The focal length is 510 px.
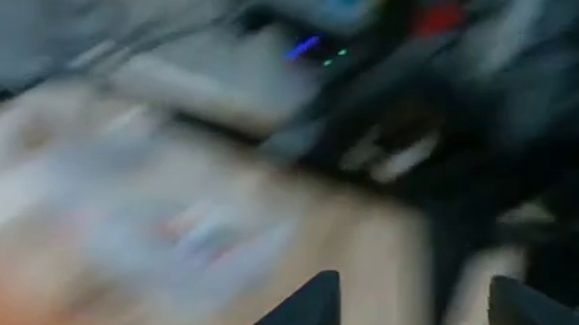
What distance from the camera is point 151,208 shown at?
48.8cm

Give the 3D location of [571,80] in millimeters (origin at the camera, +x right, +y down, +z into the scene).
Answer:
(120, -36, 203)

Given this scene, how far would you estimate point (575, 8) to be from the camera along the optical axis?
0.722ft

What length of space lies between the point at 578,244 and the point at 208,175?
1.370 feet

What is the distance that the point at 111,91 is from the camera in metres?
0.647

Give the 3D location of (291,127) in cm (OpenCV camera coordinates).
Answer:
(0.6, -4.9, 74.6)

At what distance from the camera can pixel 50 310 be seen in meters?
0.362

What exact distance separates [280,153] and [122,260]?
0.287 meters

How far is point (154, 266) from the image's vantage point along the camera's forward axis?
42.3 centimetres

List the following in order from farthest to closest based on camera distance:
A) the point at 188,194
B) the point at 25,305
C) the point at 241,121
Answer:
1. the point at 241,121
2. the point at 188,194
3. the point at 25,305

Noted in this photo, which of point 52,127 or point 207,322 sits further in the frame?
point 52,127

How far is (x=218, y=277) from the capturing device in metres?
0.431

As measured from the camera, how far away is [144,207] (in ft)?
1.600

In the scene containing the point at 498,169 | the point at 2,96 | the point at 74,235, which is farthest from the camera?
the point at 2,96

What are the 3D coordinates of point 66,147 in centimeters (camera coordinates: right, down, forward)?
(-21.7, -1.3, 54.7)

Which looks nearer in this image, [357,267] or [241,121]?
[357,267]

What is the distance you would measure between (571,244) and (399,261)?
12.95 inches

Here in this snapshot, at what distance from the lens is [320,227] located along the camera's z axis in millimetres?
557

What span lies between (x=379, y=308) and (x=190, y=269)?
0.171 meters

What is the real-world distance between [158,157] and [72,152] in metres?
0.079

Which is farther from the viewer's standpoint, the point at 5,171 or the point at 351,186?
the point at 351,186

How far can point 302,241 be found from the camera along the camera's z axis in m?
0.523

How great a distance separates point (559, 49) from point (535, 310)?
17.4 cm
